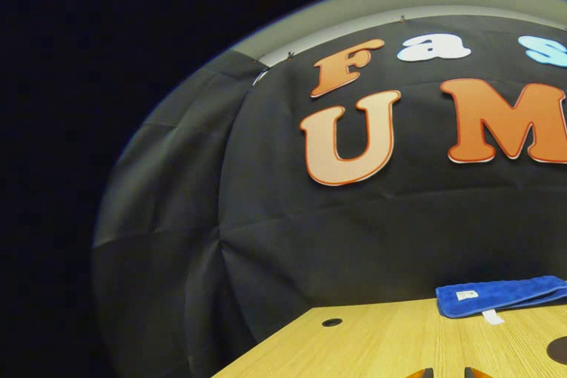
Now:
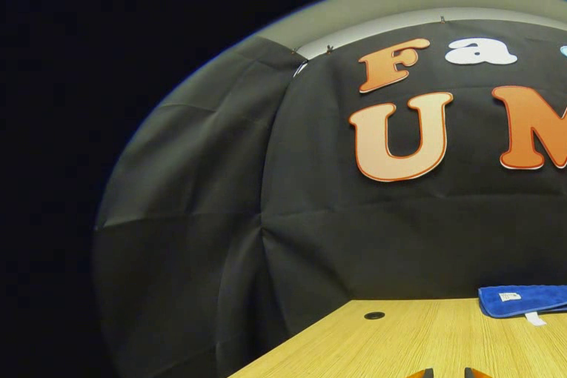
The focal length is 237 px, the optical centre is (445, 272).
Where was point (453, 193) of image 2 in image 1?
[402, 193]
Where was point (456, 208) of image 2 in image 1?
[405, 208]
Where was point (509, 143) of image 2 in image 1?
[458, 137]
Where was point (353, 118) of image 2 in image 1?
[303, 124]
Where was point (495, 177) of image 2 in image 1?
[445, 173]
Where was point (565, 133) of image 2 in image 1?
[518, 123]
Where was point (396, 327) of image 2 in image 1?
[350, 333]
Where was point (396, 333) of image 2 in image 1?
[350, 340]
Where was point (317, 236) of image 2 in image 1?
[273, 245]
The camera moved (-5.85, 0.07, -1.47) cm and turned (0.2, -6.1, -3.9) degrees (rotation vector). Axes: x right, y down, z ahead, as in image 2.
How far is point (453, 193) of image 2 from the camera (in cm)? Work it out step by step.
In image 1: (402, 193)
Lens distortion: too large to triangulate
Estimated depth ≈ 63.0 cm
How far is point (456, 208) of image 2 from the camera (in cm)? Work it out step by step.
In image 1: (405, 208)
Lens distortion: too large to triangulate
Estimated depth ≈ 64.2 cm
